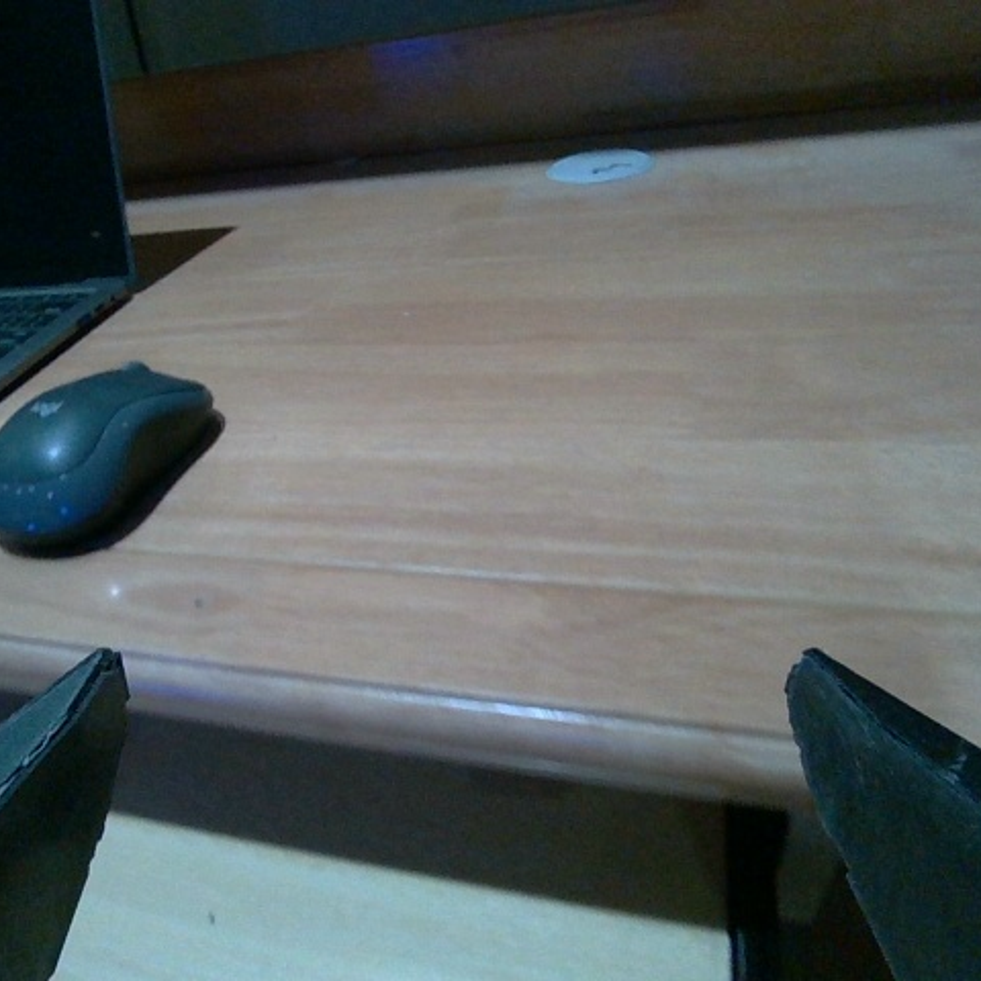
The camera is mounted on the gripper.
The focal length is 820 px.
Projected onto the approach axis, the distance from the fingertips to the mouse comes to 16.0 cm.
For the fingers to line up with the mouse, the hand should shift 10.5 cm to the left.
